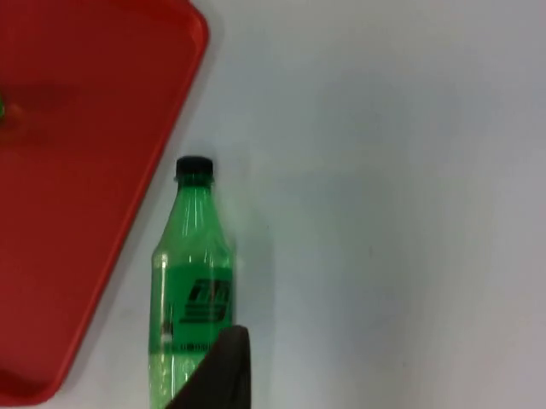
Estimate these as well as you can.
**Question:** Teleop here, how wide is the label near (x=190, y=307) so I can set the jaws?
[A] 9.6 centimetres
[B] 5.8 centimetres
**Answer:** B

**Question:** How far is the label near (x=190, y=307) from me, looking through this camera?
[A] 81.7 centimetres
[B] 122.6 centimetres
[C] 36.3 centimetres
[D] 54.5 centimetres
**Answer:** C

